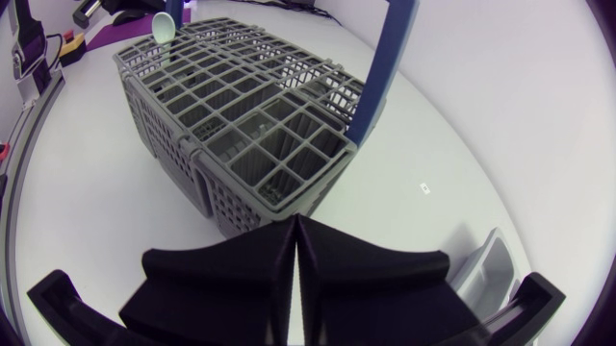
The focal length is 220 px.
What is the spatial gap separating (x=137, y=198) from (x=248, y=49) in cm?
18.6

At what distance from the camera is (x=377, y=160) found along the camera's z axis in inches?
11.81

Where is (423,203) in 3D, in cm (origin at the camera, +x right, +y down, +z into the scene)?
(17.6, 5.9, 27.3)

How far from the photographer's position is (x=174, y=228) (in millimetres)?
177

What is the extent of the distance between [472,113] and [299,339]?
0.564 metres

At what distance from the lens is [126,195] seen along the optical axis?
17.7cm

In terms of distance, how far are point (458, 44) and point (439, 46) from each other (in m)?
0.061

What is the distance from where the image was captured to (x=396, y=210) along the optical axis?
254 millimetres

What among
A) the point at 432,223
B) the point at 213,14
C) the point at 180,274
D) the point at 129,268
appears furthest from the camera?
the point at 213,14

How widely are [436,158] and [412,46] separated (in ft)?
1.217

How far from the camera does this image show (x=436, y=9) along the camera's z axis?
15.26 inches

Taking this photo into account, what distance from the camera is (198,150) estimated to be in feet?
0.325

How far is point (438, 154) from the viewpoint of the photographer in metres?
0.357

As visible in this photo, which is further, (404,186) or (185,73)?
(404,186)

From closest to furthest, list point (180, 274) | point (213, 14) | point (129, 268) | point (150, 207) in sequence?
point (180, 274) < point (129, 268) < point (150, 207) < point (213, 14)

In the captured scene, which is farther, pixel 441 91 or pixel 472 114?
pixel 441 91

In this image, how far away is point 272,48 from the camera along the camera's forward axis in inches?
7.16

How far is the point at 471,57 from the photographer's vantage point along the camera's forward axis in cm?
35.8

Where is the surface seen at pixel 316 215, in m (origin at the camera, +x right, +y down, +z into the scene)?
(0.018, 0.056, 0.223)

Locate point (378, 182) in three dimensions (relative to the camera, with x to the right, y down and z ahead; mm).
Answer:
(105, 27, 275)

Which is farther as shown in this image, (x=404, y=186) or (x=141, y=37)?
(x=141, y=37)

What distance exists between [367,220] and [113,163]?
0.309m

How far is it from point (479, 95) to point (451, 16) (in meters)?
0.215
